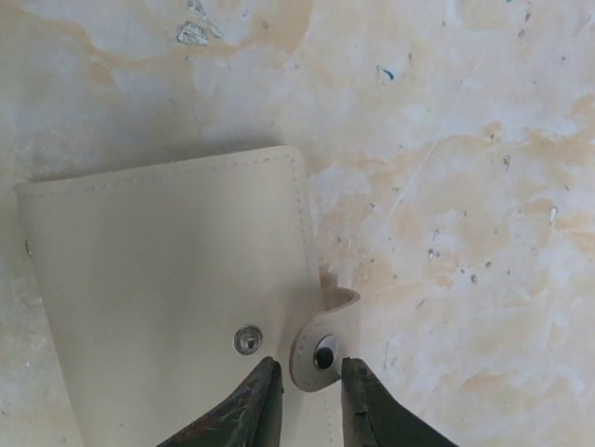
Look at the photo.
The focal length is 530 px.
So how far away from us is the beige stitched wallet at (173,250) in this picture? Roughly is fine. Approx. 0.14 m
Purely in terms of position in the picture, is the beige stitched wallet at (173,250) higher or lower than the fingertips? Higher
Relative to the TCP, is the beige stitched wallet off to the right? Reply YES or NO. NO
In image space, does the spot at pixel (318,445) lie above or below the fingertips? Below
